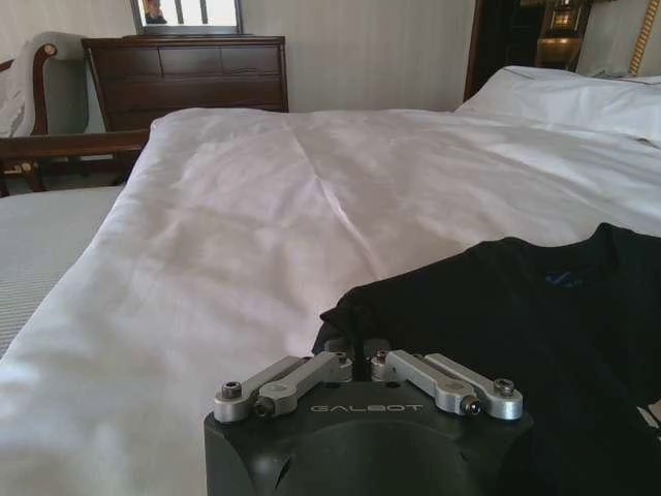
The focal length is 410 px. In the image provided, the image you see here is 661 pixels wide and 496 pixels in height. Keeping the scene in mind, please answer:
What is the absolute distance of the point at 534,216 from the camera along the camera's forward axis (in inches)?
19.09

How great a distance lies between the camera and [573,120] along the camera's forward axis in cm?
103.9

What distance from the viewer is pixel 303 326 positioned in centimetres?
30.1

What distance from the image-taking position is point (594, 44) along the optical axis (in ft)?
7.15

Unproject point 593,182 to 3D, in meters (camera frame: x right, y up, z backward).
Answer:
(0.380, 0.105, -0.594)

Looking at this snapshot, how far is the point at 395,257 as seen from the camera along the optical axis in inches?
14.72

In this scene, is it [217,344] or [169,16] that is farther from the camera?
[169,16]

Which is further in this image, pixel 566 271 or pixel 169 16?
pixel 169 16

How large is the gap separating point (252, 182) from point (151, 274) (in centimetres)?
28.1

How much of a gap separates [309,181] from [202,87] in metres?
2.28

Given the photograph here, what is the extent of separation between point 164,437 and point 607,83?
1.21 metres

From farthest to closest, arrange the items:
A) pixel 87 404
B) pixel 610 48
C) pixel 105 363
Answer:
pixel 610 48, pixel 105 363, pixel 87 404

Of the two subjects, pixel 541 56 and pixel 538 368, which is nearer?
pixel 538 368

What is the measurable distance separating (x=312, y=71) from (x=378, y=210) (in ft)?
9.57

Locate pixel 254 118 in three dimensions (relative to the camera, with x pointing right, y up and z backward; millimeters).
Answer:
(-219, 376, -1132)

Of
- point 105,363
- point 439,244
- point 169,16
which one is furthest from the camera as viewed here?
point 169,16

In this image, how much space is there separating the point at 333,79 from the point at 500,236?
302.3cm

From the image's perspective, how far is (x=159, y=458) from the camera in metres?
0.21

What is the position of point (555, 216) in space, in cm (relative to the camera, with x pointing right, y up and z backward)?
(26.4, 4.5, -48.4)

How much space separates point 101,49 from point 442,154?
2406 millimetres

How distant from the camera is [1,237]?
2.853 ft

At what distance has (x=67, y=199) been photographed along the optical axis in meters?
1.09

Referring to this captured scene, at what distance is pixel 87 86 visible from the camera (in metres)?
2.61
